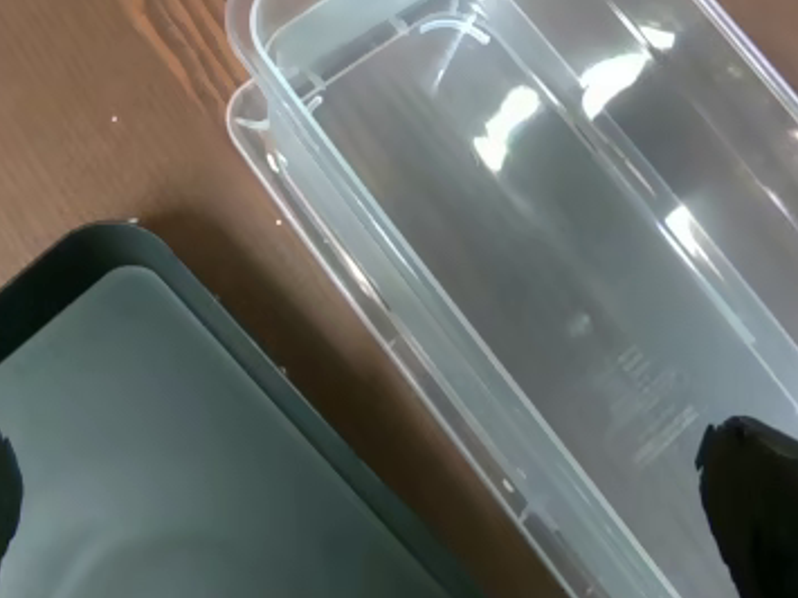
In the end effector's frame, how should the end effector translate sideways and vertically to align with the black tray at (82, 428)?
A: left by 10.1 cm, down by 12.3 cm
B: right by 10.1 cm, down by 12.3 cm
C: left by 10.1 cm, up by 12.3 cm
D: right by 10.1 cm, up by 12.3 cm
A: left by 10.1 cm, down by 12.3 cm
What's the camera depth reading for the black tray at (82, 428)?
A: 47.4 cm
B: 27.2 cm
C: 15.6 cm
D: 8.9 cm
B: 27.2 cm
